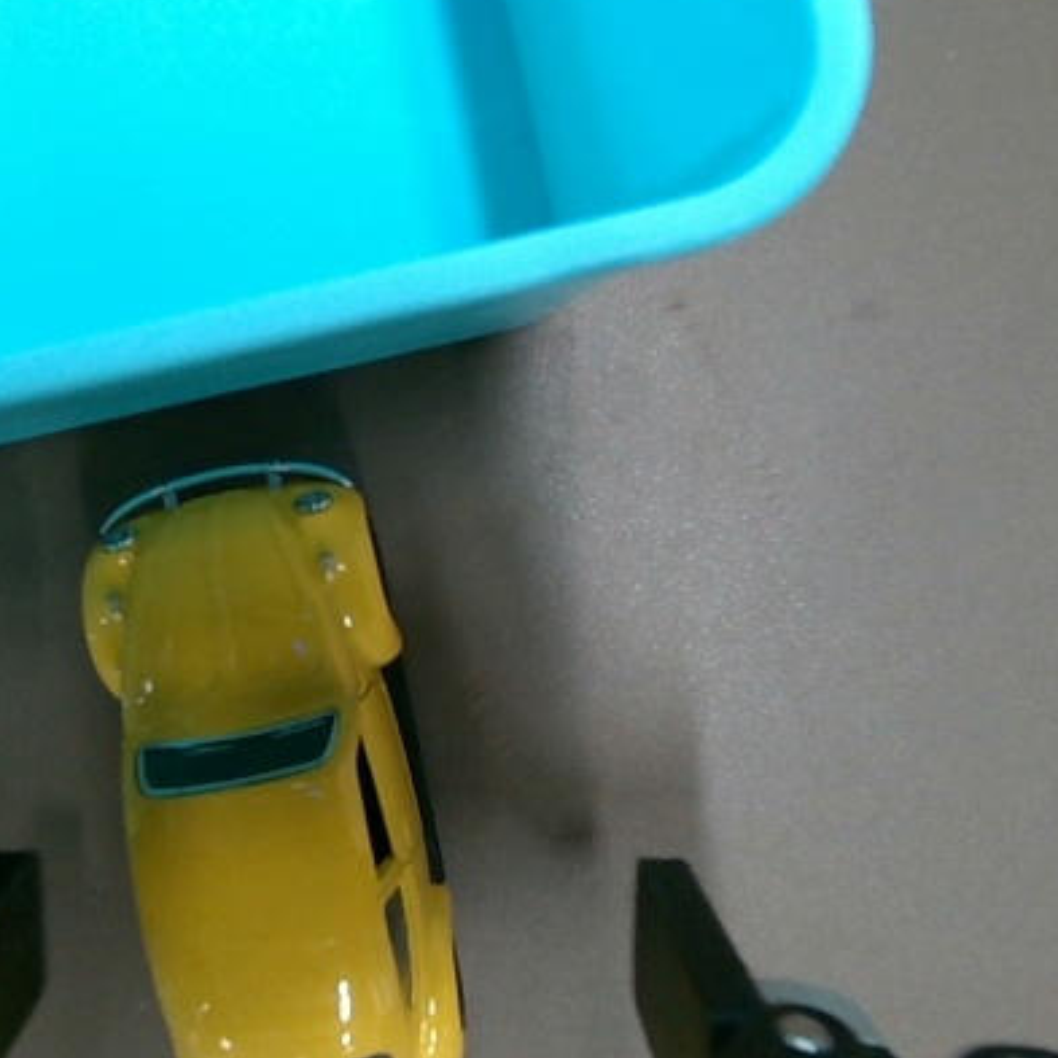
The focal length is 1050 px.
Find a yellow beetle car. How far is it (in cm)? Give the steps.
Pixel: (294, 900)
Opposite edges: (126, 834), (420, 778)
Apparent span = sqrt((420 - 126)**2 + (834 - 778)**2) = 299 px
Actual span ~ 4.3 cm
Depth = focal length * actual span / apparent span = 1050 * 4.3 / 299 = 15.1 cm
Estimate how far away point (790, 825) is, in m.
0.176
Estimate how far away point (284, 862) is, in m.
0.140
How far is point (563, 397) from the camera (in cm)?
17.5
